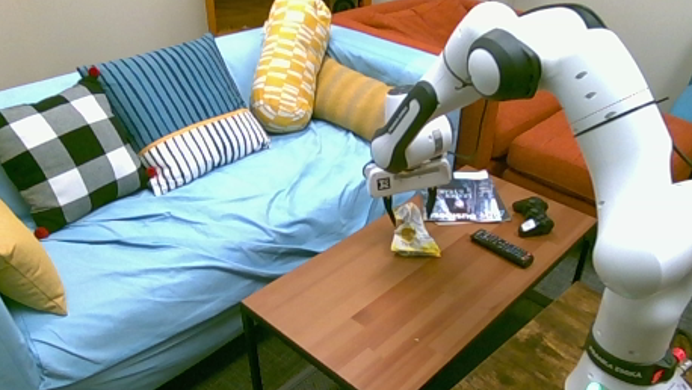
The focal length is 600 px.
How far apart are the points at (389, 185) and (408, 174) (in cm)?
5.1
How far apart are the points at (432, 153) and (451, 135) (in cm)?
5.2
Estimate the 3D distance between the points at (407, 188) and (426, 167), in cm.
6.7
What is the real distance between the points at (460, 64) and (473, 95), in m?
0.062
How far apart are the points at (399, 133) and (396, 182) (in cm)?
25.6
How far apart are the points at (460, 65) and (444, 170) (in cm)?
41.0
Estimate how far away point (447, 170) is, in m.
1.383
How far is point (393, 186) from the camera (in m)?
1.386
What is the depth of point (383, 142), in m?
1.179
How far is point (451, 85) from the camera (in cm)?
102.0
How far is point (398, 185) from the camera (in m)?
1.386
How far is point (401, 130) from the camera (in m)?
1.128
